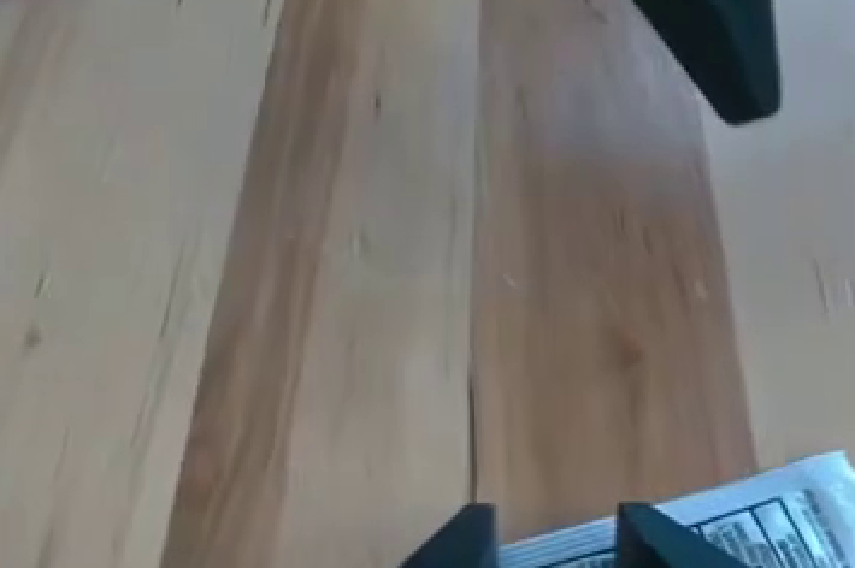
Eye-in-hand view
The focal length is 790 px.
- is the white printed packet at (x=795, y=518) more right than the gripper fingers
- Yep.
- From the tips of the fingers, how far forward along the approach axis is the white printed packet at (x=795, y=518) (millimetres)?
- About 8 mm.
